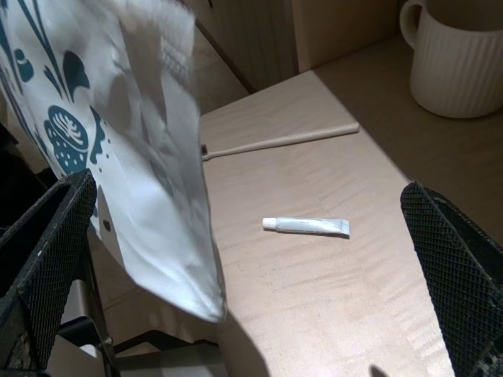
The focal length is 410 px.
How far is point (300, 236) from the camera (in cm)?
36.3
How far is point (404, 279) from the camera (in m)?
0.318
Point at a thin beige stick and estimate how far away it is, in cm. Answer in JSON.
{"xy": [279, 141], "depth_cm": 42.6}
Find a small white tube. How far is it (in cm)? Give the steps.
Position in the image: (306, 226)
Edge pixels: (261, 221), (349, 229)
Size in pixels = √((349 - 261)² + (229 - 221)²) = 88 px
True size ≈ 7.7 cm
Depth = focal length · true size / size in pixels = 410 · 7.7 / 88 = 35.9 cm
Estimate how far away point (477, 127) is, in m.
0.386
